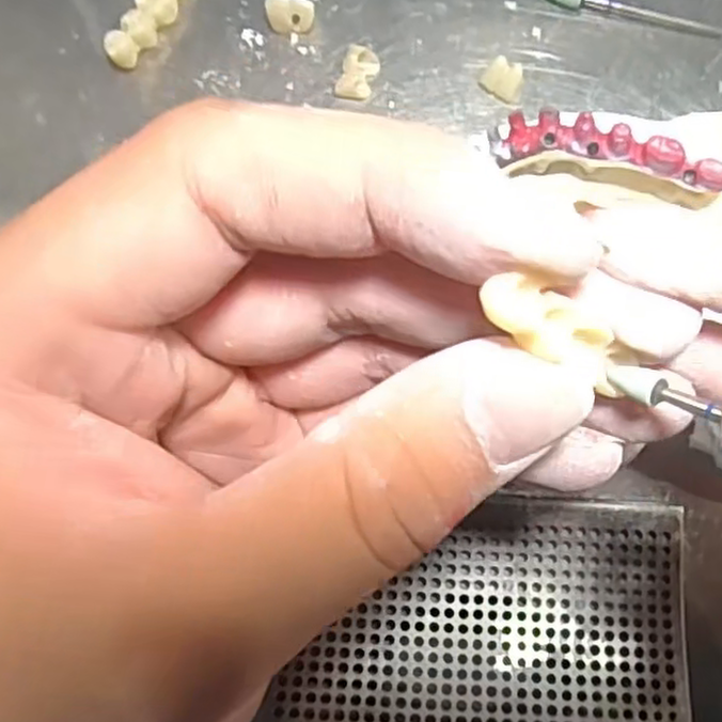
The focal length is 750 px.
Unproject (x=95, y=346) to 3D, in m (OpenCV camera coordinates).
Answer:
(-0.033, -0.001, 0.099)

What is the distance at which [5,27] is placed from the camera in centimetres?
21.4

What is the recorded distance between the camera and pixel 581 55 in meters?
0.198

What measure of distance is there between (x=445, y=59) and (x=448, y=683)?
157mm

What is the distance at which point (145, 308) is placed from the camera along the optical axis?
0.323 feet

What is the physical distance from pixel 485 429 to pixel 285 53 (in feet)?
0.485

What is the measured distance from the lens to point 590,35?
0.647ft

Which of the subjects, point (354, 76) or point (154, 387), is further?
point (354, 76)

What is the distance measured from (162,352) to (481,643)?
109mm

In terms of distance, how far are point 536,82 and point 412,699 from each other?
0.515ft

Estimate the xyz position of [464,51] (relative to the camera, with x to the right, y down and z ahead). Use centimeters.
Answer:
(2.8, -7.9, 20.1)

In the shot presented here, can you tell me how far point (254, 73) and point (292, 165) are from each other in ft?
0.430

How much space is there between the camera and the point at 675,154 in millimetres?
141

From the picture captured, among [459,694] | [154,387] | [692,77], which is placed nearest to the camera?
[154,387]

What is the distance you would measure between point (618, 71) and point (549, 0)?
0.025 metres

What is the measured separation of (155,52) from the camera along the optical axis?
0.698 ft

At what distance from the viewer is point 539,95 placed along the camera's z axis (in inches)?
7.80

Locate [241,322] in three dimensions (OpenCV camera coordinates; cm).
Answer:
(-1.7, -0.5, 11.3)

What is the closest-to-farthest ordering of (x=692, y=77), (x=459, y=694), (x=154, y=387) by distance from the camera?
(x=154, y=387)
(x=459, y=694)
(x=692, y=77)

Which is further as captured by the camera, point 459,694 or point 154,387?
point 459,694

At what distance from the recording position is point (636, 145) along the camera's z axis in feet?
0.466

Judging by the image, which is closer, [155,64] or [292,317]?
[292,317]

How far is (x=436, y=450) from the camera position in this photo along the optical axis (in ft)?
0.303
